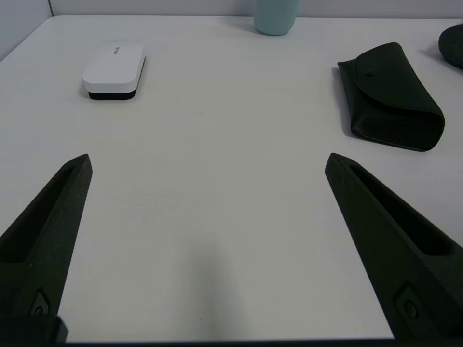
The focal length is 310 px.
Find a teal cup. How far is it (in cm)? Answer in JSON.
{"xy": [279, 23], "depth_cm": 49.4}
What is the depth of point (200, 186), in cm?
25.6
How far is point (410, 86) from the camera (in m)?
0.302
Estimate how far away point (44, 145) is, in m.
0.296
